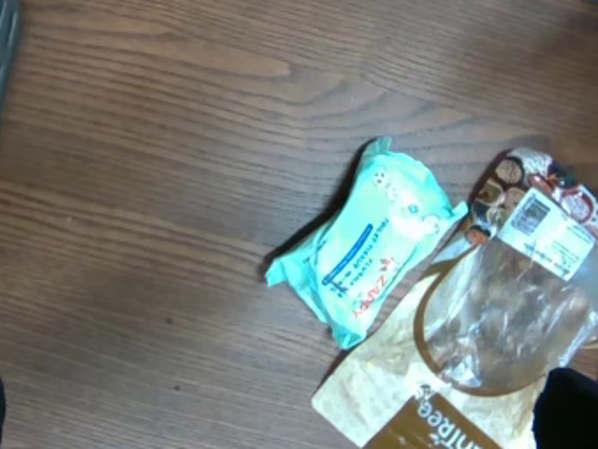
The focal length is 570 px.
From the wrist camera view, how far is the teal packet at (345, 264) from the fingertips? Reply in plain English.
=> Something like 26.3cm.
How far is the white printed label beyond where the jaws currently end, along the gripper axis? Reply in plain English.
=> Around 23.6cm forward.
For the next grasp on the white printed label, shift left or shift right? Reply in plain English.
=> Confirmed: right.
